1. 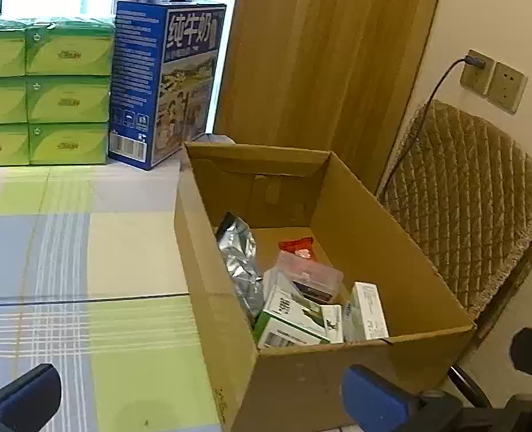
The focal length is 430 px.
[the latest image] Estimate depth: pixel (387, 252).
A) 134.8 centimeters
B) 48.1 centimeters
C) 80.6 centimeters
B
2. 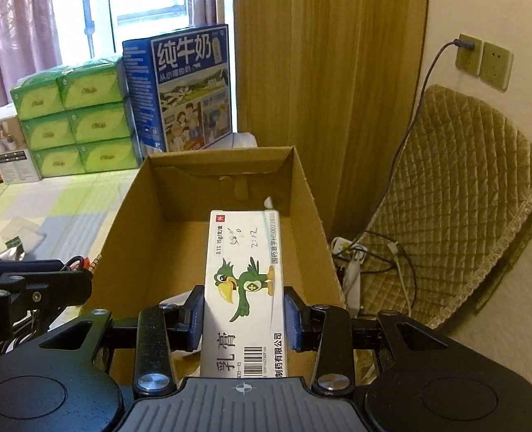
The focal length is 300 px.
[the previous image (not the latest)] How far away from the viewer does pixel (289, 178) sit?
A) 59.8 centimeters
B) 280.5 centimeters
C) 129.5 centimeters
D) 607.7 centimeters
A
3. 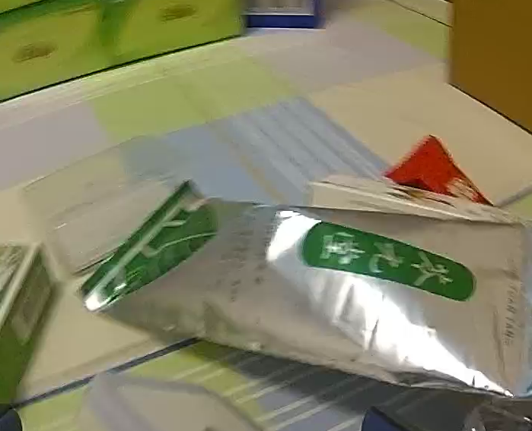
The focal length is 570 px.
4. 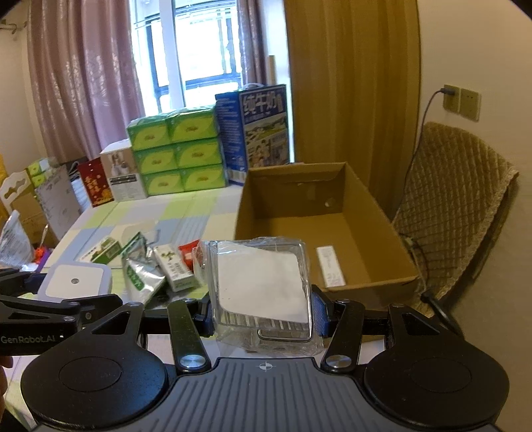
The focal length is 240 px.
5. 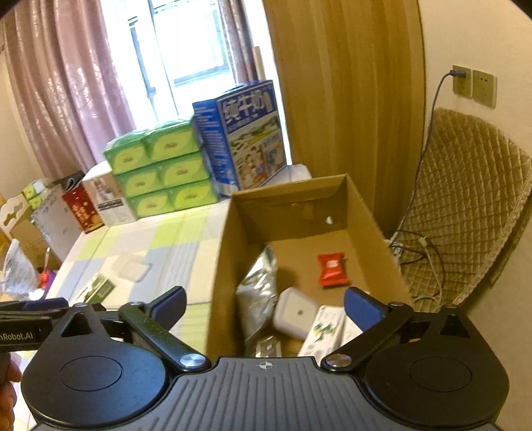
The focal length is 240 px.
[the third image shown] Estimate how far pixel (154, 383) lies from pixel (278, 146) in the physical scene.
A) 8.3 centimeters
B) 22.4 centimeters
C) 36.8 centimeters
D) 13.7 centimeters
B
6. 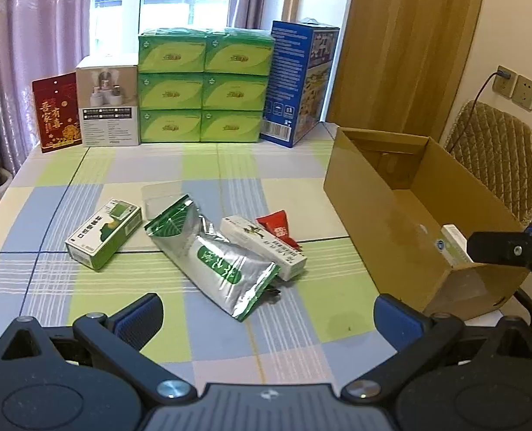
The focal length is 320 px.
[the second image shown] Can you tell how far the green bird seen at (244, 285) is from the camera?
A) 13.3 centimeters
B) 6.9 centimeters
A
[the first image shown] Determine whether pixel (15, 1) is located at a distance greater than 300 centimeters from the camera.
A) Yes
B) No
B
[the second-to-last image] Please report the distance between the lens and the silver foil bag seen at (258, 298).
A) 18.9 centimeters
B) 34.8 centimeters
B
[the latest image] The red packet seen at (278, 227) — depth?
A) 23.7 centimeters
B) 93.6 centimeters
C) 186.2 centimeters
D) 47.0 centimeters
D
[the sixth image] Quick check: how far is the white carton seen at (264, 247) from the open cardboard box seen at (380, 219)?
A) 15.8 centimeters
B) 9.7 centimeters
A
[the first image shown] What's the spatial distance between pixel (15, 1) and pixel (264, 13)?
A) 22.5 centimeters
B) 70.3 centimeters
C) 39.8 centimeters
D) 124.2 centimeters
D
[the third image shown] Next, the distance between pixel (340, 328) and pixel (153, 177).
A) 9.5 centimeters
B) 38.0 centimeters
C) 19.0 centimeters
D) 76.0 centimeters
C
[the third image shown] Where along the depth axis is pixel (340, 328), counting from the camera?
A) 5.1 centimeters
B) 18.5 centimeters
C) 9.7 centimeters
B
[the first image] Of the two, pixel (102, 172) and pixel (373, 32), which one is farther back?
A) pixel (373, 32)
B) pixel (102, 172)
A
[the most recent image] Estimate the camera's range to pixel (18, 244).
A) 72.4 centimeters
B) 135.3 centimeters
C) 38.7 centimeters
C
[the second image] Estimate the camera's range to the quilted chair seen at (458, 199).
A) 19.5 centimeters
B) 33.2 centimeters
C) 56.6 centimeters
C
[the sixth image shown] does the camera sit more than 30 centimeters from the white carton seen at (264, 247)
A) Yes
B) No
A
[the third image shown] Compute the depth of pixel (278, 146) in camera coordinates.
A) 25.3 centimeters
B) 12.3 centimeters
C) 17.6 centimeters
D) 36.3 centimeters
D
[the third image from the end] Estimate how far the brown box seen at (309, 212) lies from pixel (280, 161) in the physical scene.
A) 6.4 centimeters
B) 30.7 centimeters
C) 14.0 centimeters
B
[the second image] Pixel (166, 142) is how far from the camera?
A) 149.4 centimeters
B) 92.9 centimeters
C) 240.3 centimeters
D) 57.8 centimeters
D
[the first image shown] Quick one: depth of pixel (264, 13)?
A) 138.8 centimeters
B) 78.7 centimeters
B
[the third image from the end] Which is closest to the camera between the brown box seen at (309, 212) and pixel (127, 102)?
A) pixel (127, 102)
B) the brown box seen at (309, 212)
B
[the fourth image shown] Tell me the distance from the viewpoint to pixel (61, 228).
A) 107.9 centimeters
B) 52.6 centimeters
A
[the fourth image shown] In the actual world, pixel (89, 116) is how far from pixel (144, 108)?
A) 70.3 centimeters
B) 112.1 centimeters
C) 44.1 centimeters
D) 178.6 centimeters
C
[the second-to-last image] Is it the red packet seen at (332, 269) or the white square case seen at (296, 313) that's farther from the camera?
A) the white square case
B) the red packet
B
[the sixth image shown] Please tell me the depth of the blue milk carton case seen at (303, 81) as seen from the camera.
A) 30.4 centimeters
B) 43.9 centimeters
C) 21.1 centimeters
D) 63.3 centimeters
D
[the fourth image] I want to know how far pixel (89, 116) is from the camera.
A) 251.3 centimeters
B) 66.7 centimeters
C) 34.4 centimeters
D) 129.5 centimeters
D
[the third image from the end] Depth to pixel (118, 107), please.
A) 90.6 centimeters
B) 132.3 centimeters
B
